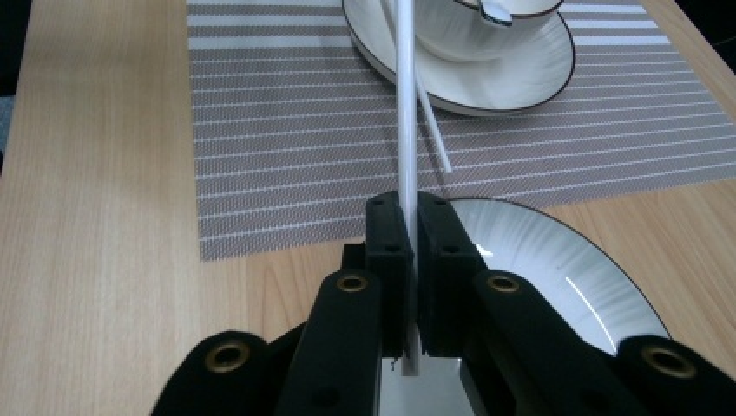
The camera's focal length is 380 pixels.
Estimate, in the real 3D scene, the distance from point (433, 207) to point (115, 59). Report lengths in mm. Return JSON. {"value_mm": 246}
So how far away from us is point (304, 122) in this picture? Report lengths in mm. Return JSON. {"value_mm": 245}
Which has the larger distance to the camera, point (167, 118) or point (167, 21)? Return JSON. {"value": "point (167, 21)"}
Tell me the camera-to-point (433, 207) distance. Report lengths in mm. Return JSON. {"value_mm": 94}
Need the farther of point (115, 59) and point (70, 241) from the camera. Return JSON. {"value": "point (115, 59)"}
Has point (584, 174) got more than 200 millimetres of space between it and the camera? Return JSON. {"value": true}
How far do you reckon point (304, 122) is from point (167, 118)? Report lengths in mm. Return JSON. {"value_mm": 82}
